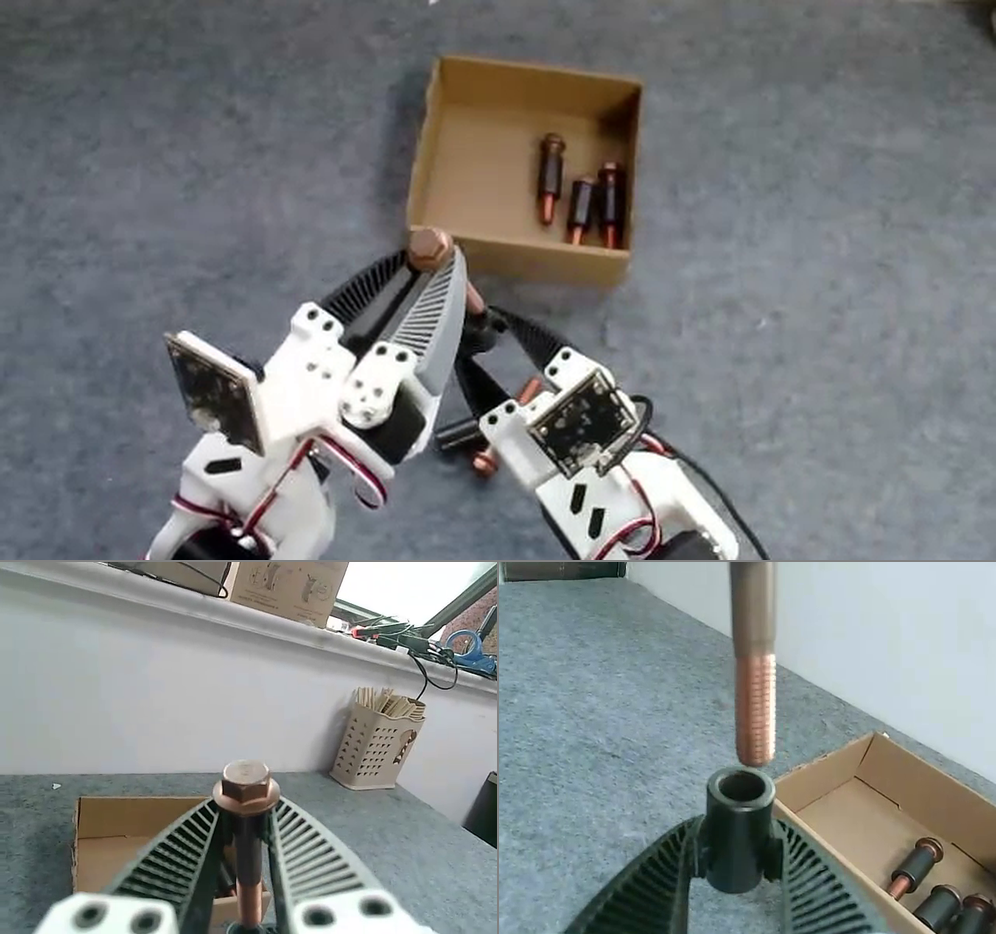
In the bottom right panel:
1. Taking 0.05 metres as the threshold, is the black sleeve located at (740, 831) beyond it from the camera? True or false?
true
